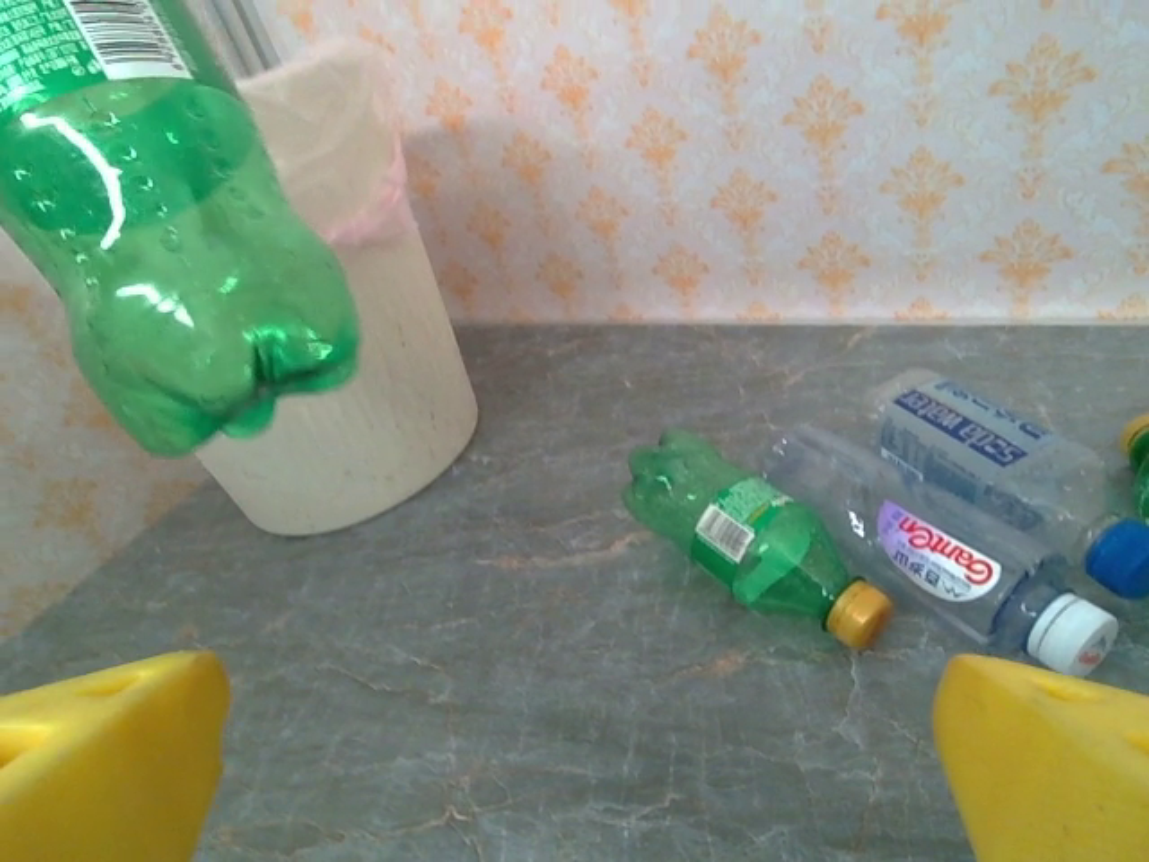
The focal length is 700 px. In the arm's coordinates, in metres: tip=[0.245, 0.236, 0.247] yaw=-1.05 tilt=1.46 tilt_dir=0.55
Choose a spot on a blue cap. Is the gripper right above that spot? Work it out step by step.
Blue cap: pixel (1121, 559)
Spot straight below the gripper: below the picture
Gap right in the picture ≈ 0.186 m
Gap up in the picture ≈ 0.162 m
Picture right, in the arm's axes = (cos(yaw), sin(yaw)) = (cos(-1.05), sin(-1.05)) = (0.498, -0.867)
Picture up, in the arm's axes = (-sin(yaw), cos(yaw)) = (0.867, 0.498)
Move = gap right × picture right + gap up × picture up = 0.186 × (0.498, -0.867) + 0.162 × (0.867, 0.498) = (0.233, -0.081) m
Goal = tip + move = (0.245, 0.236) + (0.233, -0.081) = (0.478, 0.155) m
Distance to move = √(0.233² + (-0.081)²) = 0.247 m
Lined up (within 0.02 m)? 0.247 ≥ 0.02, so no
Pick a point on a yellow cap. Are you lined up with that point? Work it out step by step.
Yellow cap: pixel (859, 615)
Spot straight below the gripper: below the picture
Gap right in the picture ≈ 0.075 m
Gap up in the picture ≈ 0.165 m
Picture right, in the arm's axes = (cos(yaw), sin(yaw)) = (cos(-1.05), sin(-1.05)) = (0.498, -0.867)
Picture up, in the arm's axes = (-sin(yaw), cos(yaw)) = (0.867, 0.498)
Move = gap right × picture right + gap up × picture up = 0.075 × (0.498, -0.867) + 0.165 × (0.867, 0.498) = (0.180, 0.017) m
Goal = tip + move = (0.245, 0.236) + (0.180, 0.017) = (0.425, 0.253) m
Distance to move = √(0.180² + 0.017²) = 0.181 m
Lined up (within 0.02 m)? 0.181 ≥ 0.02, so no
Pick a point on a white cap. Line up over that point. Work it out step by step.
White cap: pixel (1072, 636)
Spot straight below the gripper: below the picture
Gap right in the picture ≈ 0.148 m
Gap up in the picture ≈ 0.129 m
Picture right, in the arm's axes = (cos(yaw), sin(yaw)) = (cos(-1.05), sin(-1.05)) = (0.498, -0.867)
Picture up, in the arm's axes = (-sin(yaw), cos(yaw)) = (0.867, 0.498)
Move = gap right × picture right + gap up × picture up = 0.148 × (0.498, -0.867) + 0.129 × (0.867, 0.498) = (0.186, -0.064) m
Goal = tip + move = (0.245, 0.236) + (0.186, -0.064) = (0.431, 0.172) m
Distance to move = √(0.186² + (-0.064)²) = 0.197 m
Lined up before the move (within 0.02 m)? 0.197 ≥ 0.02, so no
